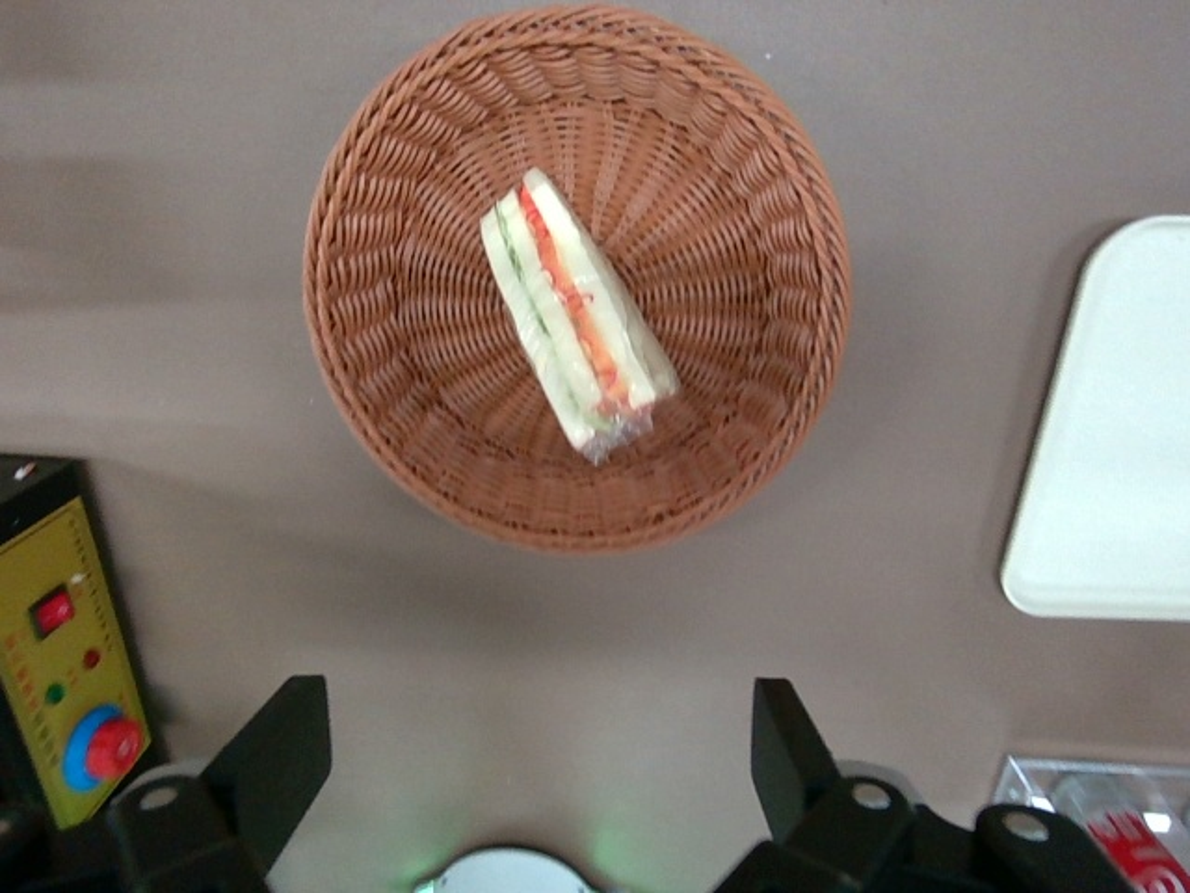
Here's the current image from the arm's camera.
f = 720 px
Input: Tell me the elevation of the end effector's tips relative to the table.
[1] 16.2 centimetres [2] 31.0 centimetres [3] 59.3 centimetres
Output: [2] 31.0 centimetres
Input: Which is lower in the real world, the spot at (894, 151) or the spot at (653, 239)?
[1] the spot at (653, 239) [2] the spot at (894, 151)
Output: [2] the spot at (894, 151)
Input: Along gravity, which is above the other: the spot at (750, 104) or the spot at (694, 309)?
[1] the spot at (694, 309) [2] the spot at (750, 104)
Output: [2] the spot at (750, 104)
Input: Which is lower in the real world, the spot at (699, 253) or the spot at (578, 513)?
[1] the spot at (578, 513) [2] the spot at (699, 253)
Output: [2] the spot at (699, 253)
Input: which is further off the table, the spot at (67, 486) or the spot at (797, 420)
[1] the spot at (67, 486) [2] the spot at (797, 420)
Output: [2] the spot at (797, 420)
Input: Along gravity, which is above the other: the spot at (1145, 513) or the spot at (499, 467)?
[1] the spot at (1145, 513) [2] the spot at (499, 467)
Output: [2] the spot at (499, 467)
